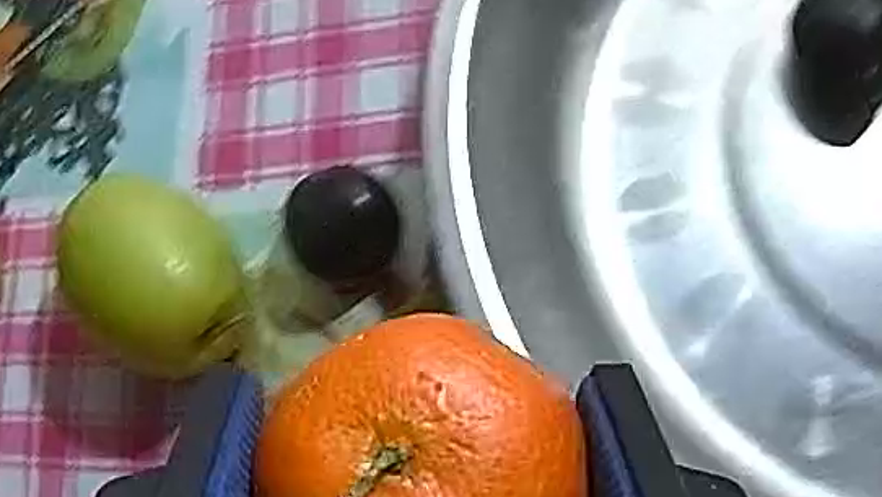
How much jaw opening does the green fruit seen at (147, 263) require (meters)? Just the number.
0.050
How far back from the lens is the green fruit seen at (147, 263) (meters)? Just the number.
0.202
